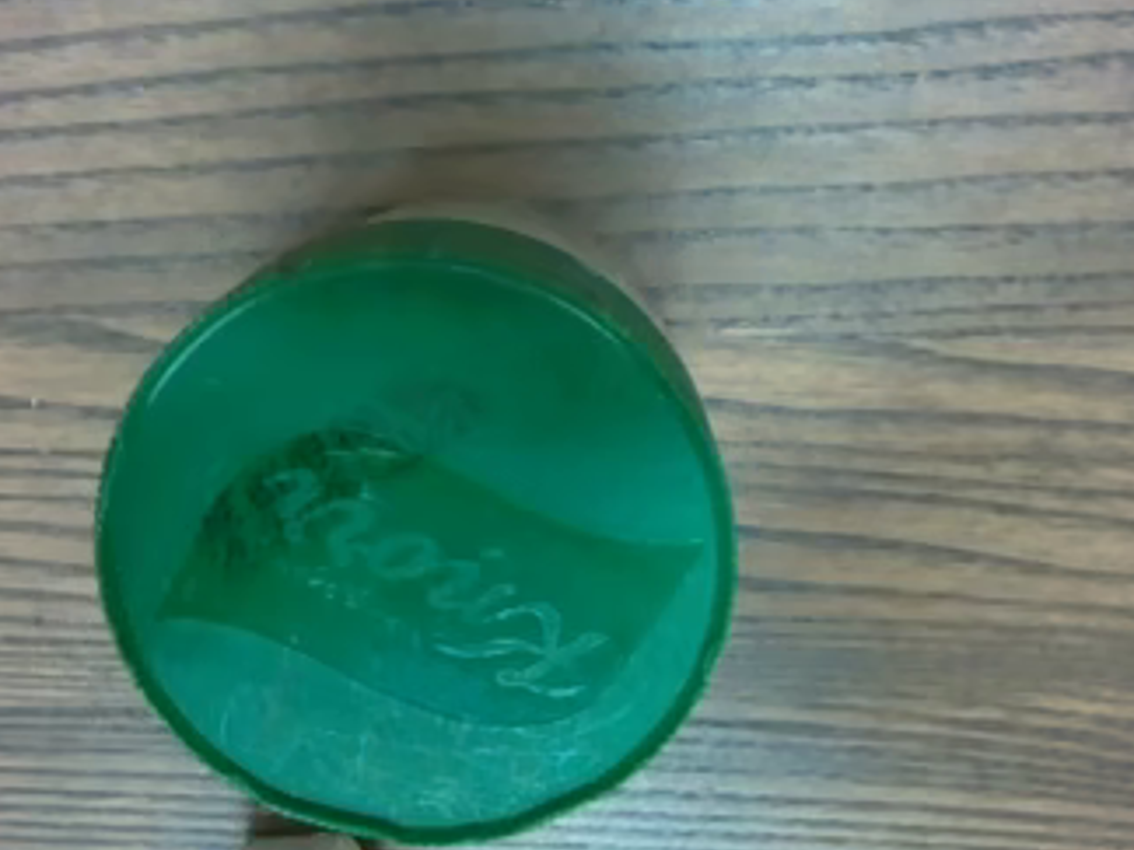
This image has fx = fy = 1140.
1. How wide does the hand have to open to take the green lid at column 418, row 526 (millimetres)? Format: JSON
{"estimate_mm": 63}
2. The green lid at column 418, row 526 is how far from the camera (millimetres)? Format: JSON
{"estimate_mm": 113}
